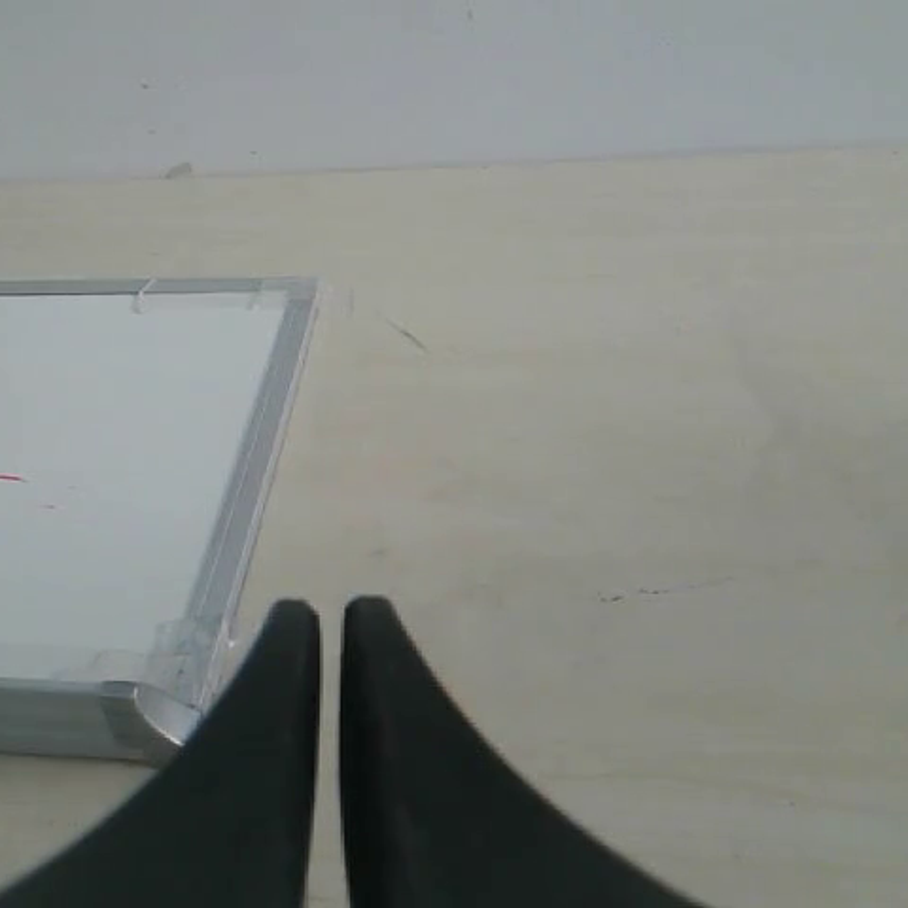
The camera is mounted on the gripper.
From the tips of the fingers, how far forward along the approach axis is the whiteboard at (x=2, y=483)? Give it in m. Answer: 0.289 meters
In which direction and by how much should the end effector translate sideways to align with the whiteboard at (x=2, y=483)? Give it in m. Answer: left by 0.149 meters
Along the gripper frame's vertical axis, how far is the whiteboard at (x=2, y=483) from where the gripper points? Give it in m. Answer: down by 0.106 meters
